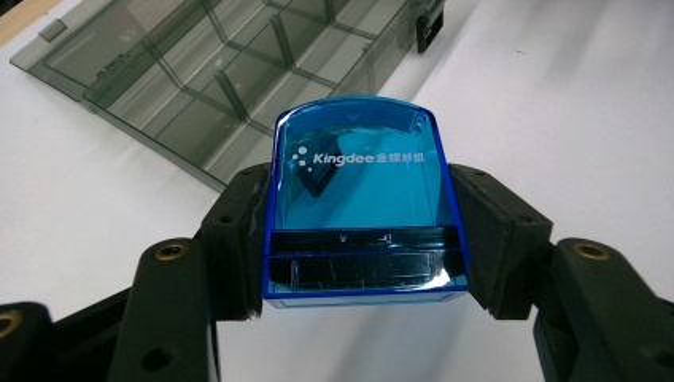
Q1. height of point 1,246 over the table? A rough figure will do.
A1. Its height is 0 centimetres.

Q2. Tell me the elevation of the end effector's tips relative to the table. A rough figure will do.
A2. The drop is 6 centimetres.

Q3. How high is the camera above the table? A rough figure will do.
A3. It's 16 centimetres up.

